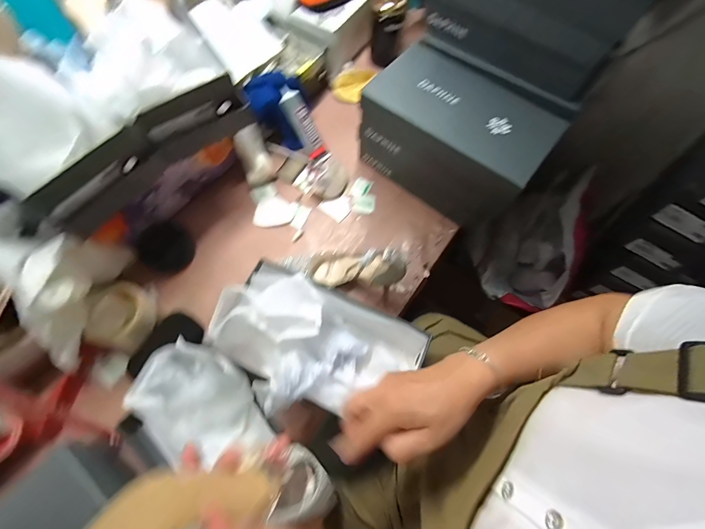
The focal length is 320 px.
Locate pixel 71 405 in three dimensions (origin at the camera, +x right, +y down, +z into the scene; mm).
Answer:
(-416, 209, 473)

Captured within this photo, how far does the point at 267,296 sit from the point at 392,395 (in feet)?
0.861

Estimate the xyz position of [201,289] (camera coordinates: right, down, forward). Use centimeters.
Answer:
(-28.1, 4.6, 59.3)

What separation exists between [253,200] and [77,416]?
0.453 metres

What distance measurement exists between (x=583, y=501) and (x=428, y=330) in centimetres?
38.5

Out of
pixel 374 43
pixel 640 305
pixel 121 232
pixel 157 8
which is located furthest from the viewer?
pixel 374 43

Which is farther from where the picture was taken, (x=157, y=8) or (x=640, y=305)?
(x=157, y=8)

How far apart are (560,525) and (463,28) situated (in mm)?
656

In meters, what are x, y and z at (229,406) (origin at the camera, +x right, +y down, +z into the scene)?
(-0.186, 0.215, 0.484)

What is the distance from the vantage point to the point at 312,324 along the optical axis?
0.462m

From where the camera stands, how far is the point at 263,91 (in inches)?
24.24

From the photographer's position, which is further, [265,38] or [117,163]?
[265,38]

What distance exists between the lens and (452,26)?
545 millimetres

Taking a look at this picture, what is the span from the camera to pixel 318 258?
581mm

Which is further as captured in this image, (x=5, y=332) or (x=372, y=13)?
(x=372, y=13)

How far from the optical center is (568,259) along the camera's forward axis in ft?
2.611

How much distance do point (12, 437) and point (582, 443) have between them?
683 mm

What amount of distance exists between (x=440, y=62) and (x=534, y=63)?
0.486 feet

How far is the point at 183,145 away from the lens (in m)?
0.571

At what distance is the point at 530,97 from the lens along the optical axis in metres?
0.528

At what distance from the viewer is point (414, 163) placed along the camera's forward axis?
0.567 m

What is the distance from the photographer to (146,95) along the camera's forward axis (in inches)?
16.44

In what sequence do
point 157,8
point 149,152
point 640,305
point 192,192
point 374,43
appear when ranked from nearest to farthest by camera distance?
point 640,305 < point 157,8 < point 149,152 < point 192,192 < point 374,43
